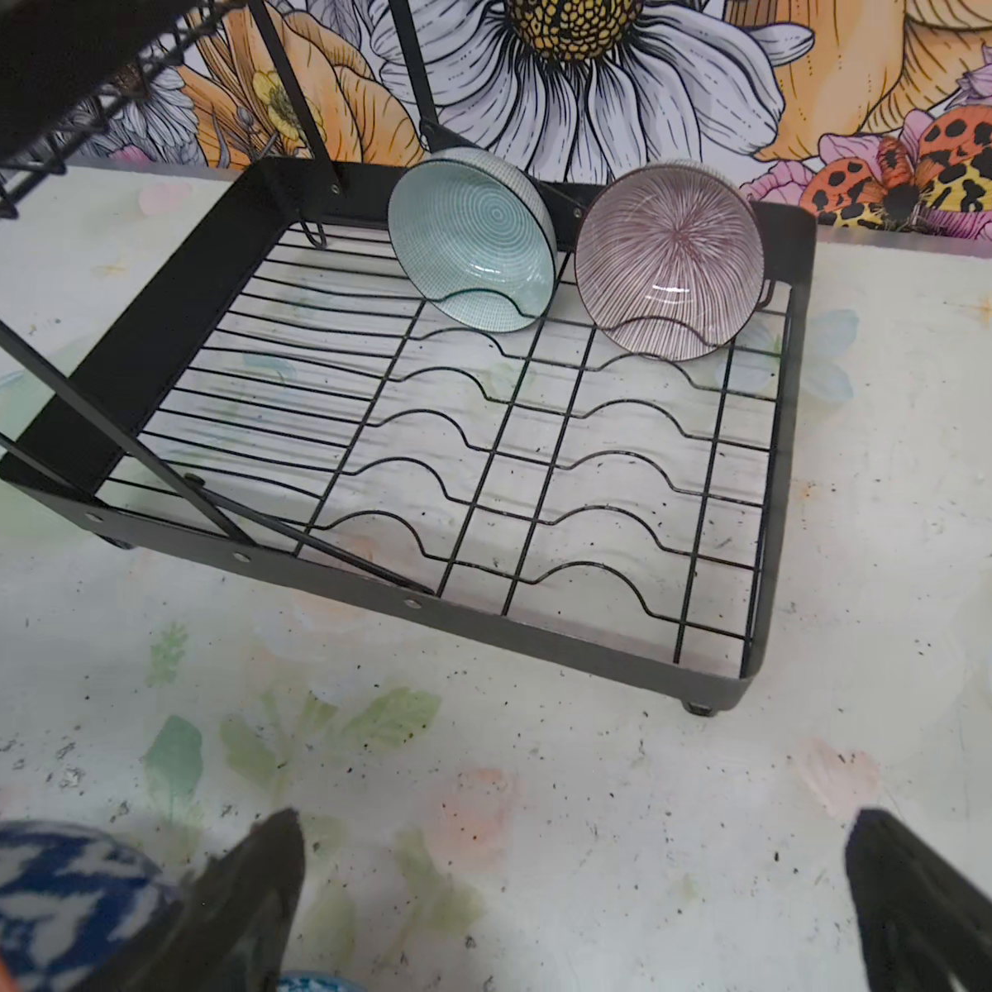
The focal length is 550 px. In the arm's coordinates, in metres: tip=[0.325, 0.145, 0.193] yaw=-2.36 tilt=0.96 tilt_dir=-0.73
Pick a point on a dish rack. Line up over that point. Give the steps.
Dish rack: pixel (529, 490)
Spot straight below the gripper: (610, 844)
Offset right in the picture: about -0.040 m
Offset up in the picture: about 0.172 m
Picture right, in the arm's axes = (cos(yaw), sin(yaw)) = (cos(-2.36), sin(-2.36)) = (-0.710, -0.704)
Picture up, in the arm's axes = (-sin(yaw), cos(yaw)) = (0.704, -0.710)
Move = offset right * picture right + offset up * picture up = -0.040 * (-0.710, -0.704) + 0.172 * (0.704, -0.710) = (0.149, -0.094) m
New position = tip + move = (0.325, 0.145) + (0.149, -0.094) = (0.474, 0.051) m
Distance to move = sqrt(0.149^2 + (-0.094)^2) = 0.176 m
Lined up to begin with (within 0.02 m)? 0.176 >= 0.02, so no
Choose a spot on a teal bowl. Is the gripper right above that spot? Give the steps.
Teal bowl: pixel (469, 215)
Spot straight below the gripper: (610, 844)
Offset right in the picture: about -0.077 m
Offset up in the picture: about 0.343 m
Picture right, in the arm's axes = (cos(yaw), sin(yaw)) = (cos(-2.36), sin(-2.36)) = (-0.710, -0.704)
Picture up, in the arm's axes = (-sin(yaw), cos(yaw)) = (0.704, -0.710)
Move = offset right * picture right + offset up * picture up = -0.077 * (-0.710, -0.704) + 0.343 * (0.704, -0.710) = (0.296, -0.189) m
New position = tip + move = (0.325, 0.145) + (0.296, -0.189) = (0.621, -0.044) m
Distance to move = sqrt(0.296^2 + (-0.189)^2) = 0.351 m
Lined up (within 0.02 m)? 0.351 >= 0.02, so no
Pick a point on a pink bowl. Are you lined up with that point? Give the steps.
Pink bowl: pixel (667, 242)
Spot straight below the gripper: (610, 844)
Offset right in the picture: about 0.053 m
Offset up in the picture: about 0.324 m
Picture right, in the arm's axes = (cos(yaw), sin(yaw)) = (cos(-2.36), sin(-2.36)) = (-0.710, -0.704)
Picture up, in the arm's axes = (-sin(yaw), cos(yaw)) = (0.704, -0.710)
Move = offset right * picture right + offset up * picture up = 0.053 * (-0.710, -0.704) + 0.324 * (0.704, -0.710) = (0.190, -0.267) m
New position = tip + move = (0.325, 0.145) + (0.190, -0.267) = (0.515, -0.122) m
Distance to move = sqrt(0.190^2 + (-0.267)^2) = 0.328 m
Lined up (within 0.02 m)? 0.328 >= 0.02, so no
